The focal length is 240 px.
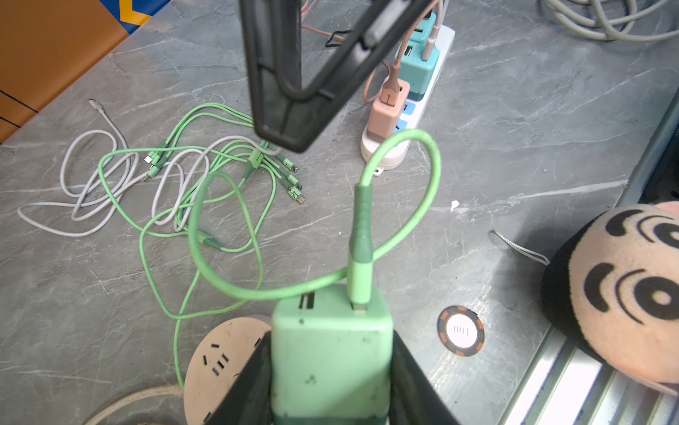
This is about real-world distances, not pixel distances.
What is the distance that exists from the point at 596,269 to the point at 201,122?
1.425 ft

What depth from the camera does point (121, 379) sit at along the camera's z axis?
24.4 centimetres

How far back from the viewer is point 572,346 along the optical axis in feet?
0.688

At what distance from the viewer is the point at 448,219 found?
25.5cm

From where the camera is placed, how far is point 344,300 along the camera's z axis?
84 mm

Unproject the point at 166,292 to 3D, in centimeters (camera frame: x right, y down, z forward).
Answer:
(-18.6, 8.8, 26.7)

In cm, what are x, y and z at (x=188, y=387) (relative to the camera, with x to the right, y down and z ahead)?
(-12.6, 14.7, 20.8)

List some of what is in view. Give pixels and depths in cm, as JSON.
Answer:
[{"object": "green plug", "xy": [331, 360], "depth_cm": 7.5}]

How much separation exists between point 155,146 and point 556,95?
0.521m

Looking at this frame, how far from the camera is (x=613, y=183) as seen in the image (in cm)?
24.6

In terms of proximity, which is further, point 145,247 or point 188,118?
point 188,118

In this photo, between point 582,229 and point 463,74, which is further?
point 463,74

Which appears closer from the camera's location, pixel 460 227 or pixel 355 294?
pixel 355 294

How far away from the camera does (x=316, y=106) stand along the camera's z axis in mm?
61

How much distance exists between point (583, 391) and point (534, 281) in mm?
85

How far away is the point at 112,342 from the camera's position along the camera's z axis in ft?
0.843

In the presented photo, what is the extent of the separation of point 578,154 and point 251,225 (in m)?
0.370

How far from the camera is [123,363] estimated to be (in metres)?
0.249
